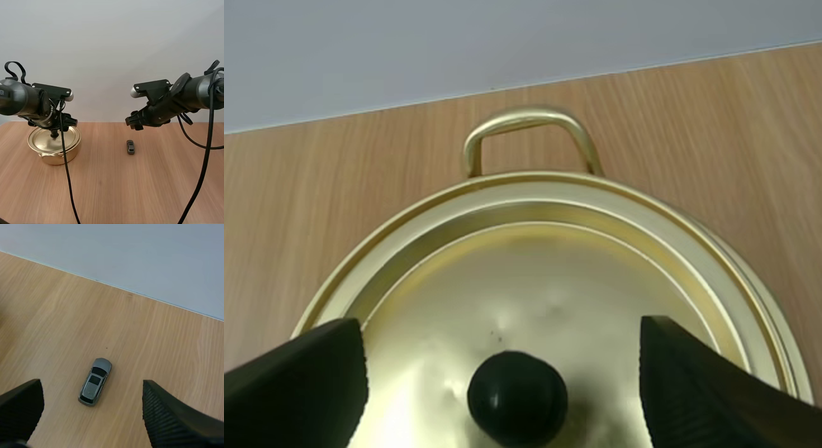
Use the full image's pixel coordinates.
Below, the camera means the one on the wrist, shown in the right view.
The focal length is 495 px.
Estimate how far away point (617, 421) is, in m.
0.151
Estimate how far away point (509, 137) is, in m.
0.295
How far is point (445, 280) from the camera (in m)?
0.182
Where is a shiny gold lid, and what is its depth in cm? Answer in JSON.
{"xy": [572, 277], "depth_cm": 17.6}
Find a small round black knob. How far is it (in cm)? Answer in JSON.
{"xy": [517, 399], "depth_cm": 13.6}
